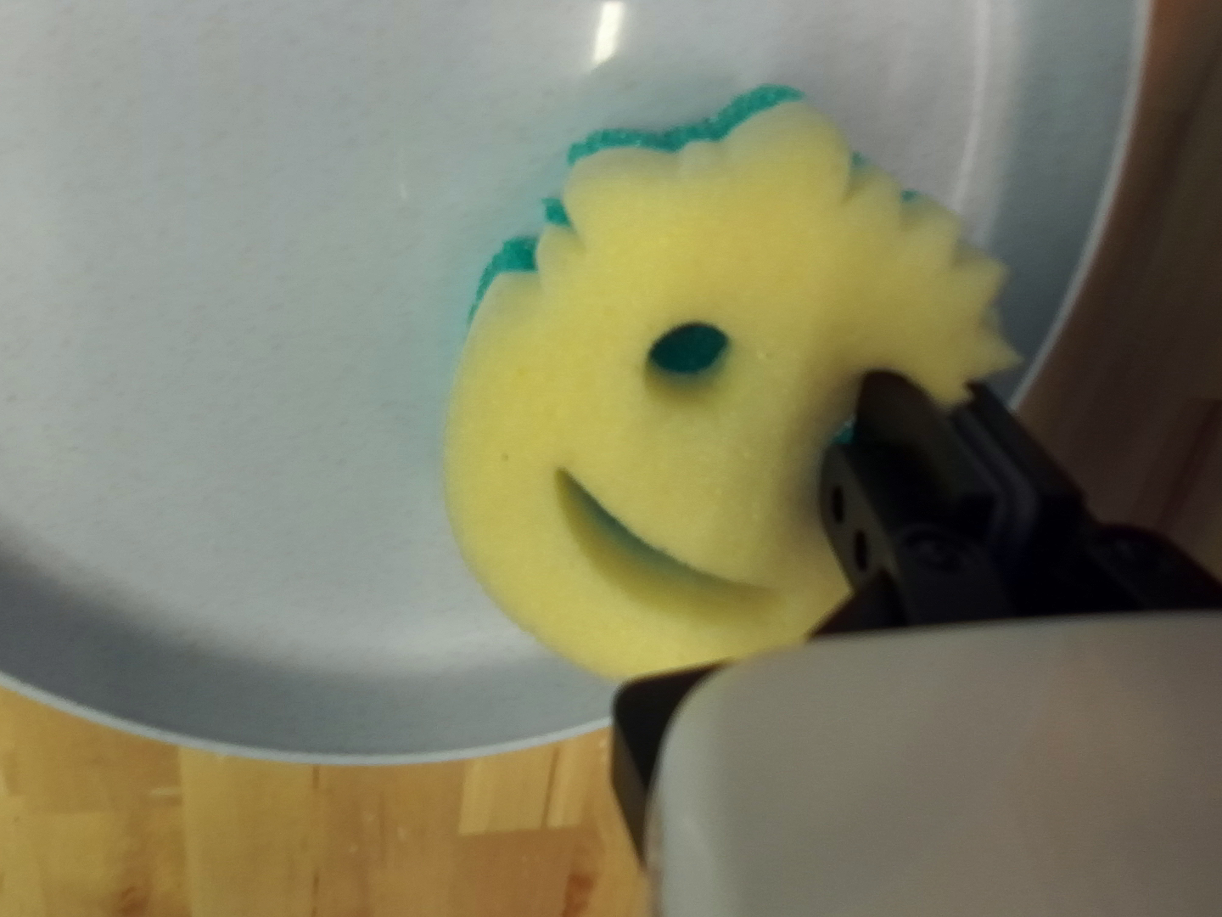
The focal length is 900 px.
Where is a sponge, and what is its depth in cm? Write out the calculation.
Position in the image: (574, 407)
Opposite edges: (525, 629), (860, 161)
Size in the image = sqrt((860 - 525)^2 + (629 - 161)^2) = 576 px
Real size: about 9.7 cm
Distance from the camera = focal length * real size / size in the image = 900 * 9.7 / 576 = 15.2 cm
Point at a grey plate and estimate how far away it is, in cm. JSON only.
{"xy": [128, 319], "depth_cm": 16.4}
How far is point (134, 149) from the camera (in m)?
0.152
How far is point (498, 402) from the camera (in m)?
0.148
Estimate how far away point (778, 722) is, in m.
0.072
